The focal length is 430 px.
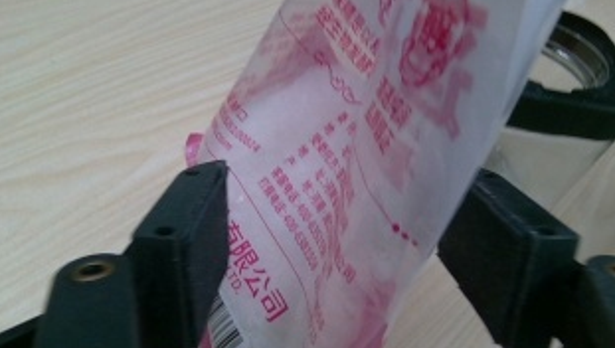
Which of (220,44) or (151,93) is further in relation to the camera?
(220,44)

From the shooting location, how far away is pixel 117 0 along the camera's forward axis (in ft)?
1.02

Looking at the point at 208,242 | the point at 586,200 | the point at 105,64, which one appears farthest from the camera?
the point at 105,64

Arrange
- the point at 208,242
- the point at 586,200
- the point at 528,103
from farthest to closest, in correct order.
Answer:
the point at 586,200 → the point at 528,103 → the point at 208,242

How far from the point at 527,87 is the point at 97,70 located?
0.23 m

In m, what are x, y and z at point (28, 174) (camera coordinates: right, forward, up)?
(-0.129, 0.197, -0.001)

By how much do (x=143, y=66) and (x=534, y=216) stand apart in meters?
0.25

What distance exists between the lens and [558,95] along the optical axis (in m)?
0.15

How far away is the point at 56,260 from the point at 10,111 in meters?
0.10

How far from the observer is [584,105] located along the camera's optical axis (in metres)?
0.14

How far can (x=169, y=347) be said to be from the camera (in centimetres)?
7.7

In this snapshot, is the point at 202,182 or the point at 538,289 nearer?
the point at 538,289

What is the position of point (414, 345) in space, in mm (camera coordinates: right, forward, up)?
(42, 166, -68)

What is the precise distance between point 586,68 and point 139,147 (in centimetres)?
20.6

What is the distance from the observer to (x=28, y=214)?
0.600ft

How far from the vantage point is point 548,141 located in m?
0.15

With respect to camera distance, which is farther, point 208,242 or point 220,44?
point 220,44

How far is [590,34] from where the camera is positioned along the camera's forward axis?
7.12 inches

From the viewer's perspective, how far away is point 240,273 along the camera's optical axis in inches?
4.91

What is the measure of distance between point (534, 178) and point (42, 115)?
237mm

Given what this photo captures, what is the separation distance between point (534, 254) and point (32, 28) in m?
0.31

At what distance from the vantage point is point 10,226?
17.8cm

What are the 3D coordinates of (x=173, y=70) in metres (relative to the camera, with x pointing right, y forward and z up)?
(-0.082, 0.264, 0.063)
